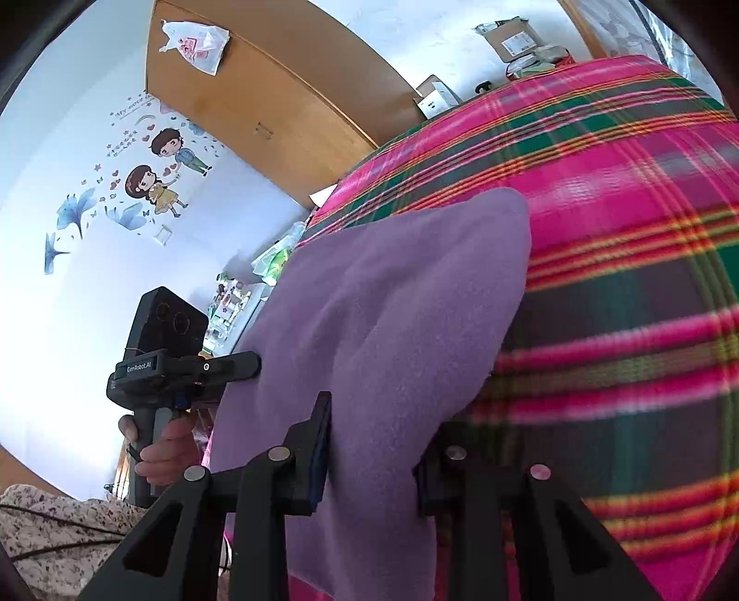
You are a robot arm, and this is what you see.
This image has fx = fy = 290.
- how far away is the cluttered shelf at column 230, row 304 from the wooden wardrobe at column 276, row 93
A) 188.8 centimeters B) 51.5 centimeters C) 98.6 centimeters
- C) 98.6 centimeters
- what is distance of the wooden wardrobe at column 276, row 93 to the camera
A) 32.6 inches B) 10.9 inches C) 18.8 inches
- A) 32.6 inches
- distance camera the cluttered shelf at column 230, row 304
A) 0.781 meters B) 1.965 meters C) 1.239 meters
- C) 1.239 meters
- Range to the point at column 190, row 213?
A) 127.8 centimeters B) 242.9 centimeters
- A) 127.8 centimeters
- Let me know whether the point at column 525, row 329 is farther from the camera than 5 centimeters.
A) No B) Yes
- B) Yes
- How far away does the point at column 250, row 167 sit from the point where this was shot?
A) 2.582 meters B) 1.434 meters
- B) 1.434 meters
